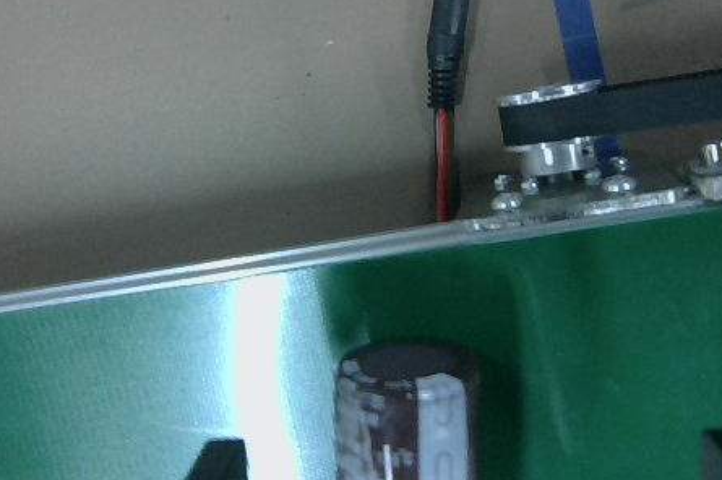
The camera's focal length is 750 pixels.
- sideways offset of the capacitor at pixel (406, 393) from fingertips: 0.013 m to the left
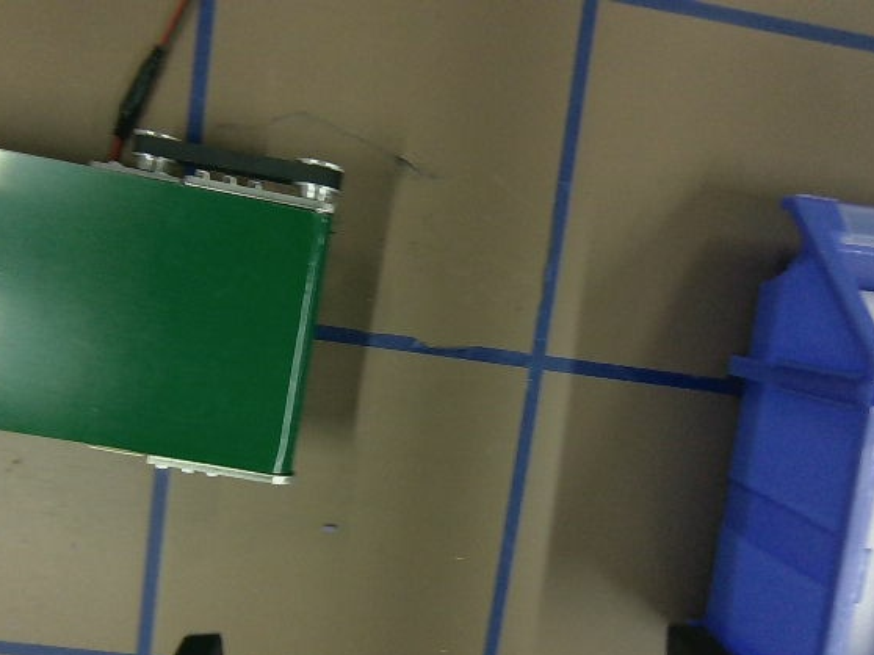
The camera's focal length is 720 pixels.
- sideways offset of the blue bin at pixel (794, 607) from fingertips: 0.225 m to the right
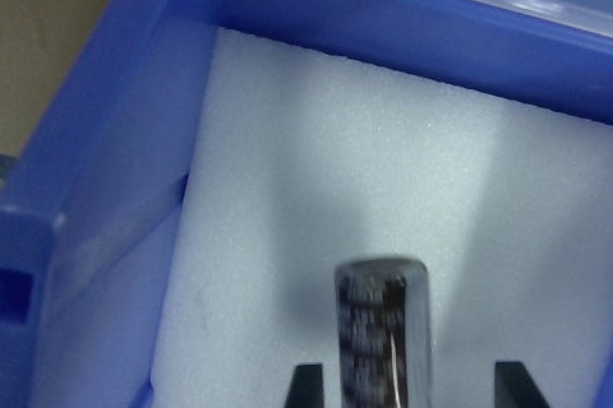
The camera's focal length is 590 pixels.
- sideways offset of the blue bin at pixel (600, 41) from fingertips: 0.059 m to the right
